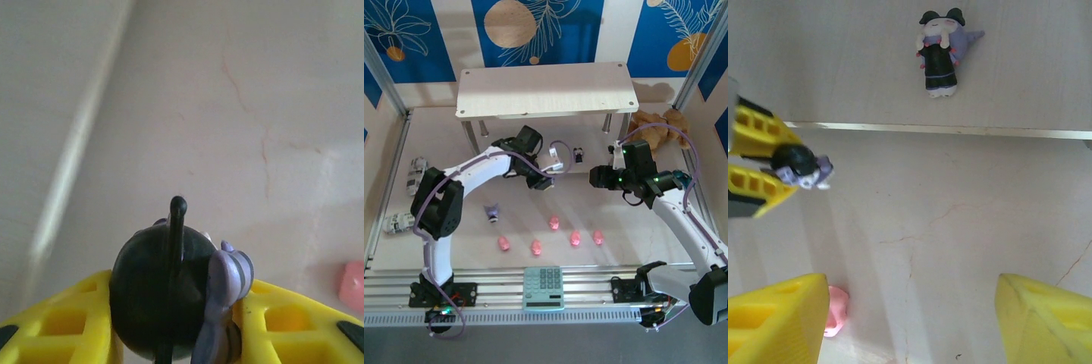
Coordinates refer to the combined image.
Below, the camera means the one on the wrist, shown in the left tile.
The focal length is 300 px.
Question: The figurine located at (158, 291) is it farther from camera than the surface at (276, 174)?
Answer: No.

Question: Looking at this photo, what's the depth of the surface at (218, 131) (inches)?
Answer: 7.1 in.

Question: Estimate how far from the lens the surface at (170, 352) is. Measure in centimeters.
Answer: 6.6 cm.

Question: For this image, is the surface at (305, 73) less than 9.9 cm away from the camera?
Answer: No.

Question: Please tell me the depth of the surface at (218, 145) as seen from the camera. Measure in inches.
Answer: 7.1 in.

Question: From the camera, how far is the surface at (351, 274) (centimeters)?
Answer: 16.7 cm.

